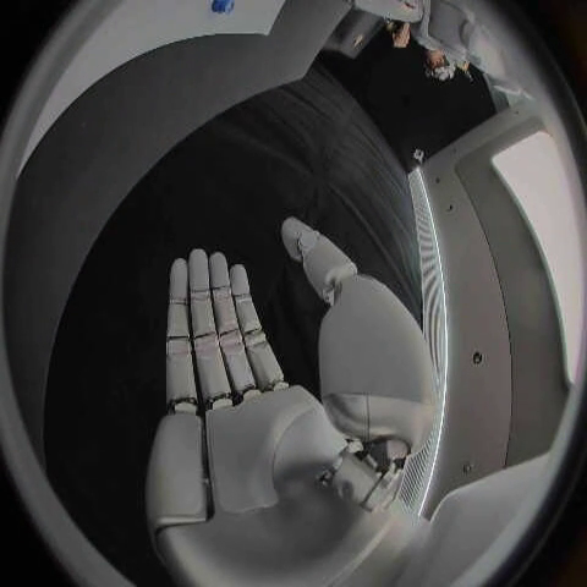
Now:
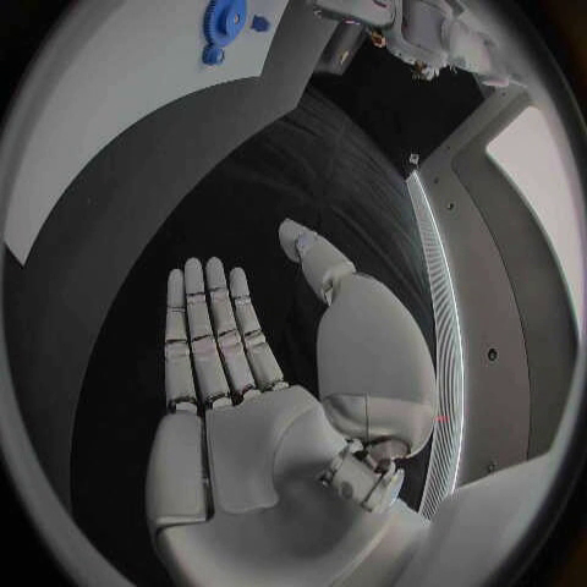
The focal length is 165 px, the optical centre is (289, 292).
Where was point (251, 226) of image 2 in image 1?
[245, 192]
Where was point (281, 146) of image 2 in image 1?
[284, 117]
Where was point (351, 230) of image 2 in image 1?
[348, 211]
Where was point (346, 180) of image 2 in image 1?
[347, 162]
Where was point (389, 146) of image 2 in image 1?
[394, 137]
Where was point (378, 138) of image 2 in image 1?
[384, 128]
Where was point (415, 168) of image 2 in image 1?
[418, 164]
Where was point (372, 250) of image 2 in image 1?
[367, 234]
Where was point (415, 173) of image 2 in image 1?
[418, 168]
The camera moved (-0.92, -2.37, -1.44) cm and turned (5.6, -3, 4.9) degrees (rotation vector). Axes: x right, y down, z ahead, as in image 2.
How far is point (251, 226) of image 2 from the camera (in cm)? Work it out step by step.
In image 1: (245, 192)
Lens distortion: too large to triangulate
Estimated depth ≈ 60.1 cm
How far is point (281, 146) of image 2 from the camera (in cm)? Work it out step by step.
In image 1: (284, 117)
Lens distortion: too large to triangulate
Estimated depth ≈ 85.3 cm
